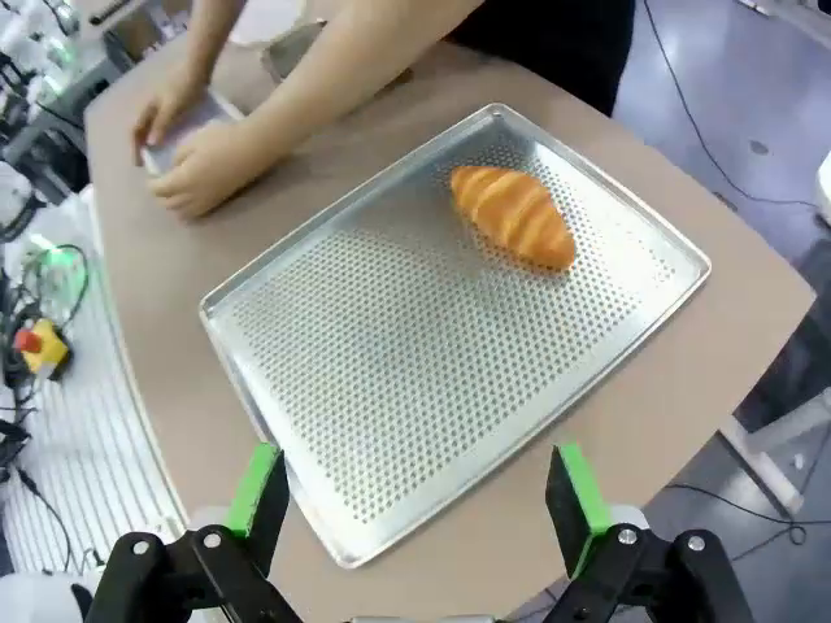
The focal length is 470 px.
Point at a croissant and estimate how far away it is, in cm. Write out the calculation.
Position in the image: (507, 201)
Edges: (490, 239), (543, 185)
Size in pixels = sqrt((543 - 490)^2 + (239 - 185)^2) = 76 px
True size ≈ 6.8 cm
Depth = focal length * true size / size in pixels = 470 * 6.8 / 76 = 42.1 cm
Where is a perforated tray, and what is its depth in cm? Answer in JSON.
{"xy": [387, 347], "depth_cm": 40.2}
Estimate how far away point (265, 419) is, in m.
0.395
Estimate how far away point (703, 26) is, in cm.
183.6
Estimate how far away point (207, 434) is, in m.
0.401
